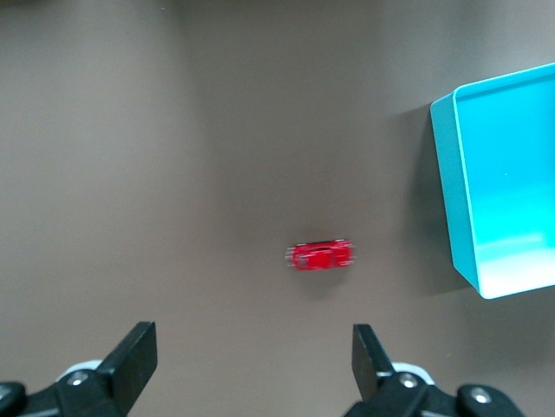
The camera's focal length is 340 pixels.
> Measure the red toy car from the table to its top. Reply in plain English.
Its top is 4.4 cm up.
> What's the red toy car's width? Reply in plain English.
The red toy car: about 4.5 cm.
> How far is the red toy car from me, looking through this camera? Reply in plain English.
Looks like 55.6 cm.
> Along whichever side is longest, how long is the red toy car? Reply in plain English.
That's around 11.7 cm.
